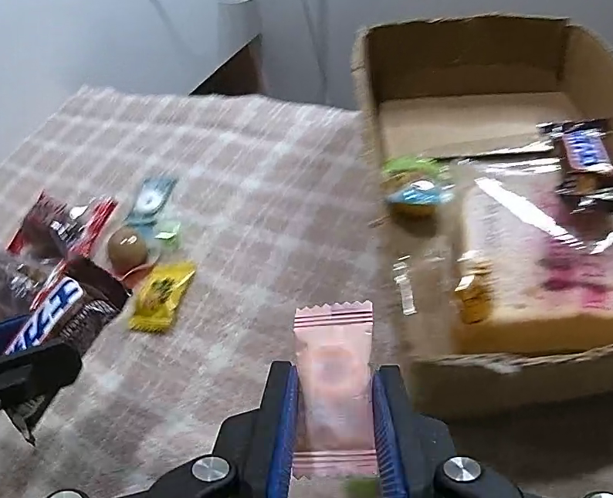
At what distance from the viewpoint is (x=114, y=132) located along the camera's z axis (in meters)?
0.399

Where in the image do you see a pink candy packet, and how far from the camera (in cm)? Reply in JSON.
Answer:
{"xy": [332, 388], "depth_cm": 12.4}

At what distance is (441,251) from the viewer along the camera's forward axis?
0.246 meters

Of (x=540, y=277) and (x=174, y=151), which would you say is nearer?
(x=540, y=277)

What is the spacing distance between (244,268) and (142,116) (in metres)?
0.224

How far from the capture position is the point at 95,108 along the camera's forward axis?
437 millimetres

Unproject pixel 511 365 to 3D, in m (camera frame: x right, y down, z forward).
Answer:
(0.063, 0.036, 0.134)

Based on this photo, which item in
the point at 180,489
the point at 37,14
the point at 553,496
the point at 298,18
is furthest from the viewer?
the point at 298,18

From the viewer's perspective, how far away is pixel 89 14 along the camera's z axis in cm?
48.3

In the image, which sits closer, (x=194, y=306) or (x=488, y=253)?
(x=488, y=253)

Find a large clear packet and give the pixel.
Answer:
(566, 249)

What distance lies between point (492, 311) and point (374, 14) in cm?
64.2

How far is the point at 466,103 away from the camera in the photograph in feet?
1.070

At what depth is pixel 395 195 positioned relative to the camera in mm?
251

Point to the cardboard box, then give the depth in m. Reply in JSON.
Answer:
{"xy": [597, 365], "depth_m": 0.135}

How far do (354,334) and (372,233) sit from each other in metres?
0.140

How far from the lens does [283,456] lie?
8.6cm

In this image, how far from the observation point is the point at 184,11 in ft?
2.052

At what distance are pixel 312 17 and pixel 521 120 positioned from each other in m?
0.542

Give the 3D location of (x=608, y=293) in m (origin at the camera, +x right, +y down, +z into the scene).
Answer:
(0.124, 0.018, 0.166)
